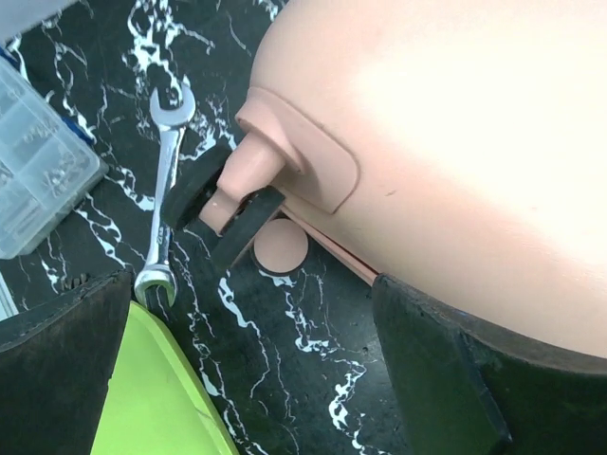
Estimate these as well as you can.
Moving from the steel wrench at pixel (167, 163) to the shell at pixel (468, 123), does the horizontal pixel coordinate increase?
yes
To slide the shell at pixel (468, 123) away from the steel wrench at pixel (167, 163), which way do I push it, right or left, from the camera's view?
right
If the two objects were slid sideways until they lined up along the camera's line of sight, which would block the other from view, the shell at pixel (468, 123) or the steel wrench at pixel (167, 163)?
the shell
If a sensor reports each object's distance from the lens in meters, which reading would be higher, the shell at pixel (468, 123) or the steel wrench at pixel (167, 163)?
the steel wrench
